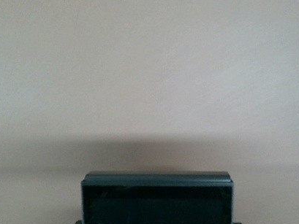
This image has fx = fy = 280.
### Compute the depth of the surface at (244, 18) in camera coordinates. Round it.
22 cm

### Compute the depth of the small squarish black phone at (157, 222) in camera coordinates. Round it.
14 cm

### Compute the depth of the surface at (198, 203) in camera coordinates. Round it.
13 cm

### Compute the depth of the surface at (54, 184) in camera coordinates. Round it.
24 cm

